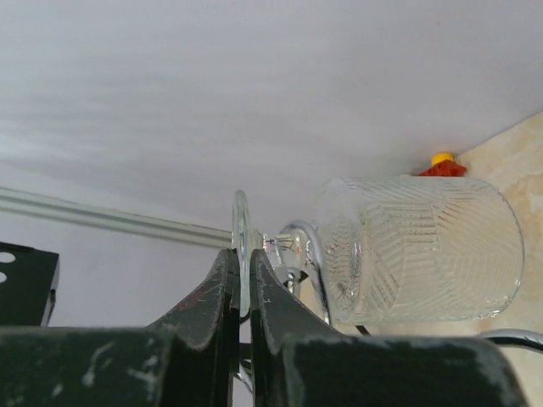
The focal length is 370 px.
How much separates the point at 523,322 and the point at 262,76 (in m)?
0.37

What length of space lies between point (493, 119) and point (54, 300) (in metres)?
0.59

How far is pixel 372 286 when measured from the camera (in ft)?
0.46

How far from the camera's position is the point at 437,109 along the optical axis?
0.43 m

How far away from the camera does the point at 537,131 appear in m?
0.41

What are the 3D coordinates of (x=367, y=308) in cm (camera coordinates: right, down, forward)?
(3.6, 3.9, 13.9)

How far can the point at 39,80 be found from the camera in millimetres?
376

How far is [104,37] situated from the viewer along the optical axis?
331mm

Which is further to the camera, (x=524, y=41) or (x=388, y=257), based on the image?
(x=524, y=41)

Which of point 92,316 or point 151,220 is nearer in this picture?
point 92,316

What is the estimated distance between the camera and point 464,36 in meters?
0.34

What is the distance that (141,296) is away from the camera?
0.65 m

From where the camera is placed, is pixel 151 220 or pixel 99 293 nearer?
pixel 99 293

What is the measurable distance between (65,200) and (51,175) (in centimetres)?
8.2

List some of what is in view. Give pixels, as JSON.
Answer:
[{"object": "wine glass", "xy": [421, 250]}]

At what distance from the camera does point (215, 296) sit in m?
0.09

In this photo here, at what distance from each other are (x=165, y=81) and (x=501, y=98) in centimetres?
36.3

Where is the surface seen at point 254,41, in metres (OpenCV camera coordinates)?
(-0.017, -0.150, 0.341)
